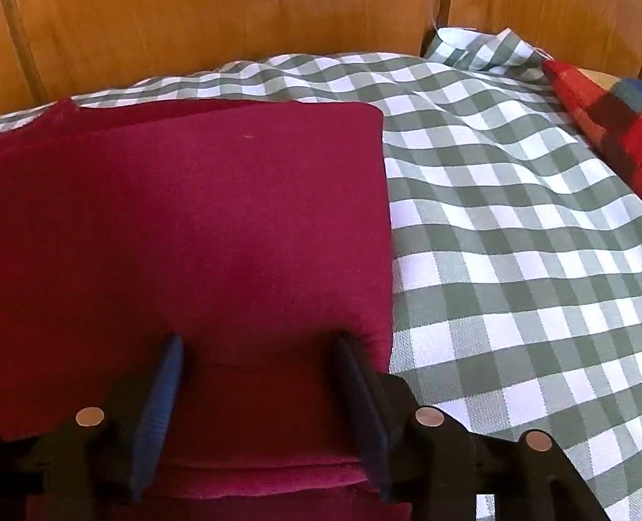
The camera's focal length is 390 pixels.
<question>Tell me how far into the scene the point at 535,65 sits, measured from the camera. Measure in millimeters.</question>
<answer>278 mm</answer>
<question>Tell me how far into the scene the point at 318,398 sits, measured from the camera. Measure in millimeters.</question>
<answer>106 mm</answer>
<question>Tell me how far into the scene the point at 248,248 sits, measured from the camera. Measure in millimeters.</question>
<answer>125 mm</answer>
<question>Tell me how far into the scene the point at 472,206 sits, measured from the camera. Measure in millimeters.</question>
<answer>175 mm</answer>
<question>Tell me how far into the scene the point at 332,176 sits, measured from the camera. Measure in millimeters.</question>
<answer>147 mm</answer>
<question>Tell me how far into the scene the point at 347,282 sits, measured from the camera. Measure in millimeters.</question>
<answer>126 mm</answer>
